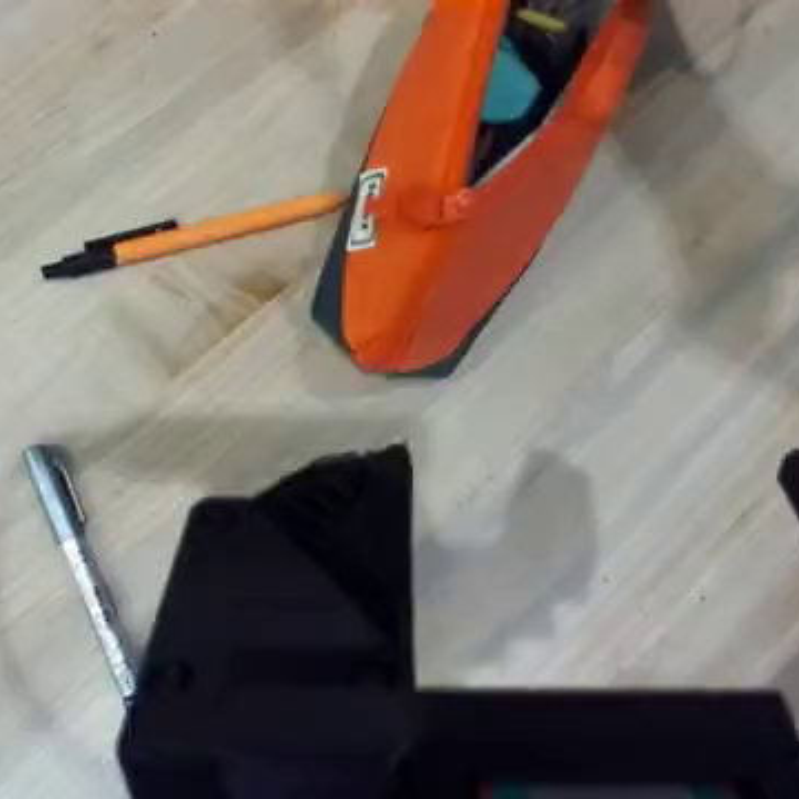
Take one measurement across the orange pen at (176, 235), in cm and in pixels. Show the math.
Actual span ≈ 14.2 cm
Edge pixels: (43, 269), (338, 195)
Span in pixels = √((338 − 43)² + (269 − 195)²) = 304 px
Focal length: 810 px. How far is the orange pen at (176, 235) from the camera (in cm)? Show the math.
Distance = focal length × actual span ÷ span in pixels = 810 × 14.2 ÷ 304 = 37.8 cm
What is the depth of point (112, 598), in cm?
36.8
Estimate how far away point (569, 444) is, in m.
0.42
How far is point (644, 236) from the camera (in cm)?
44.1
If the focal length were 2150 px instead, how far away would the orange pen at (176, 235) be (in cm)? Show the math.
Distance = focal length × actual span ÷ span in pixels = 2150 × 14.2 ÷ 304 = 100.4 cm
